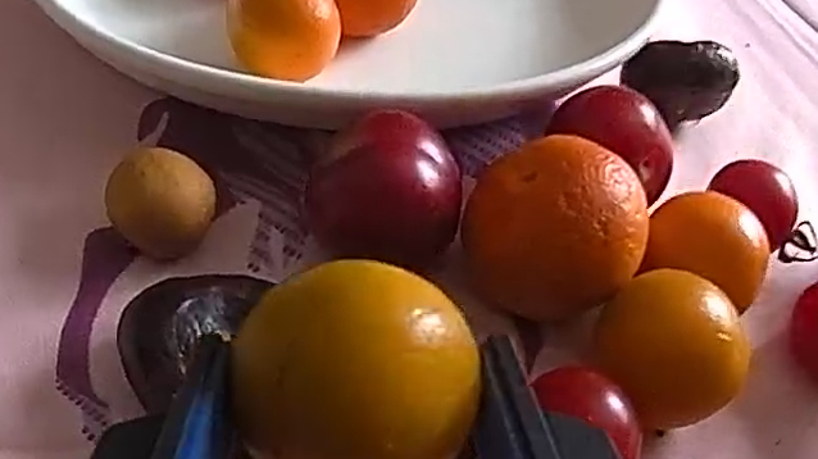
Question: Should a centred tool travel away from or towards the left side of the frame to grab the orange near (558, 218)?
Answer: away from

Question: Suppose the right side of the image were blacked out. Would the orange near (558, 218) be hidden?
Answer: yes

